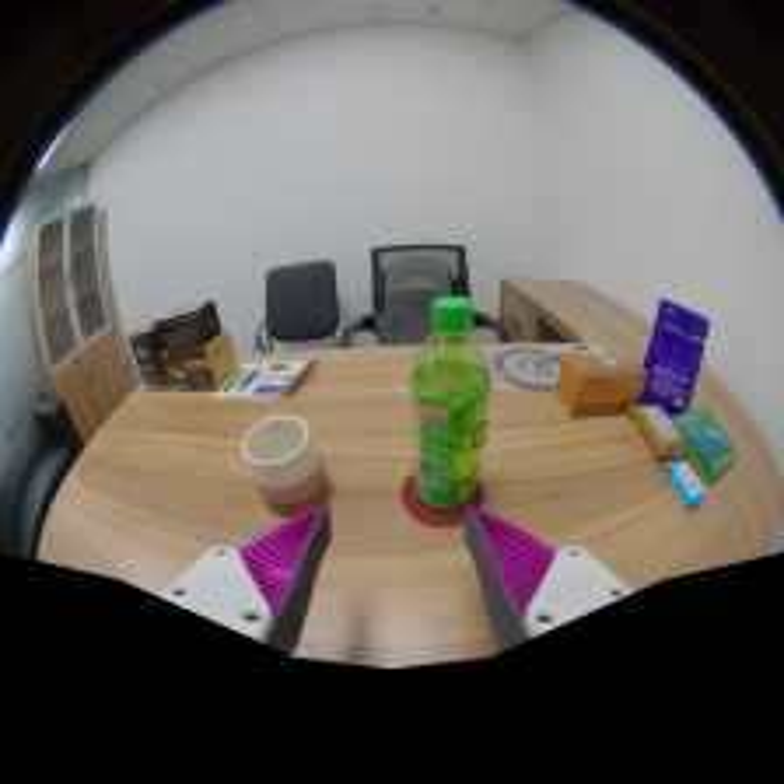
Q1. How wide is the bottle, for grasping purposes? Round it.
A1. About 5 centimeters.

Q2. please estimate depth for the bottle
Round it.
A2. About 23 centimeters.

Q3. Can you see whether the small red coaster or the wooden table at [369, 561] is farther from the camera?
A3. The small red coaster.

Q4. What's the spatial distance between the bottle at [446, 411] and the wooden table? Round it.
A4. About 16 centimeters.

